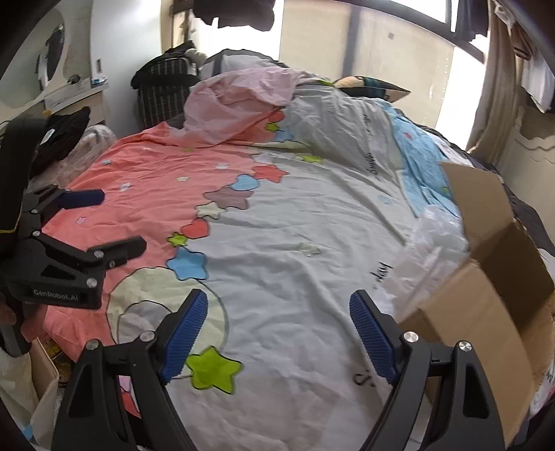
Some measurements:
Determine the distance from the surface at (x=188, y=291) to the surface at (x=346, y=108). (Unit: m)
About 0.592 metres
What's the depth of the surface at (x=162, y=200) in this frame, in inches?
About 14.6 inches
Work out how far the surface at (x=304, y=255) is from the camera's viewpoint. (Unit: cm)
About 30.4 centimetres
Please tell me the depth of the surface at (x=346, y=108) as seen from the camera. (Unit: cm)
About 50.6 centimetres
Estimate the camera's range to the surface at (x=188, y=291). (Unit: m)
About 0.254 metres
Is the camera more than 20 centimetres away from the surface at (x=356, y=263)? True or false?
True
